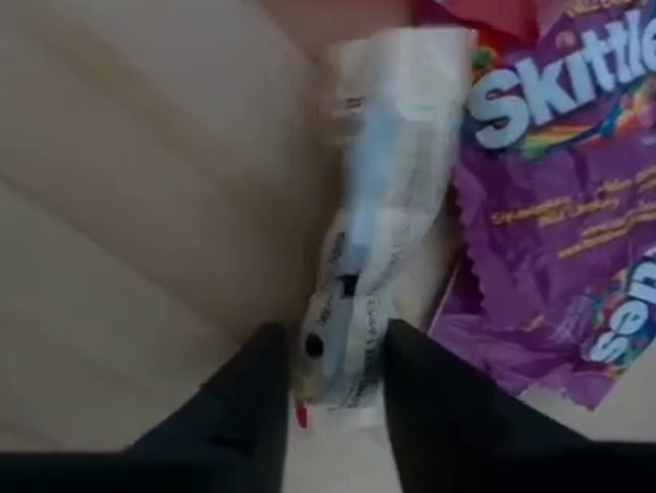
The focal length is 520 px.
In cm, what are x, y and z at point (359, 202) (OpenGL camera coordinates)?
(0.5, 0.8, -9.2)

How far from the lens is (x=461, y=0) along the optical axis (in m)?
0.099

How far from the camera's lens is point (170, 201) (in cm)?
9.1

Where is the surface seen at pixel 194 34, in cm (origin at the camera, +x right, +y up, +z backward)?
(-2.3, 3.6, -8.7)

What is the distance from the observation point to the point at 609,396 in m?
0.159

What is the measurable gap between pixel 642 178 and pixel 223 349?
9.7cm

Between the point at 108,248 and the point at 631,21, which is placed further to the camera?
the point at 631,21

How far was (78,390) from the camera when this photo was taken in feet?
0.300

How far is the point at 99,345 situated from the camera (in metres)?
0.091

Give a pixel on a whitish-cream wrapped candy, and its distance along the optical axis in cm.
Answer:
(383,220), 9.3 cm

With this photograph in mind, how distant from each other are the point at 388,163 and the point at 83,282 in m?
0.057

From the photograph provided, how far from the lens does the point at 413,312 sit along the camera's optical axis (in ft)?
0.396

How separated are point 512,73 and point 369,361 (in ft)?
0.204

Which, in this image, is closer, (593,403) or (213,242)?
(213,242)

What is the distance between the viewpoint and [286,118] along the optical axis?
0.319 feet

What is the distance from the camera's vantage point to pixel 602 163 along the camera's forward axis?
0.115 meters

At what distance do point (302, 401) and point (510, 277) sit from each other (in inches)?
2.10

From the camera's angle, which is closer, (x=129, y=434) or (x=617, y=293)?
(x=129, y=434)
